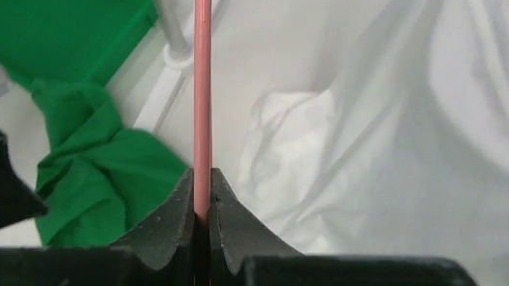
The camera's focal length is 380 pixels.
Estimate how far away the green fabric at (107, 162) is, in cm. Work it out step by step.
Real size: about 19.7 cm
Edges: (39, 164), (179, 160)
Size in pixels = sqrt((179 - 39)^2 + (164 - 160)^2) = 140 px
Depth = focal length * real size / size in pixels = 380 * 19.7 / 140 = 53.5 cm
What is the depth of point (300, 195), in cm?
45.4
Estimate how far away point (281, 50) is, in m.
0.579
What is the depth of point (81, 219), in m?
0.471
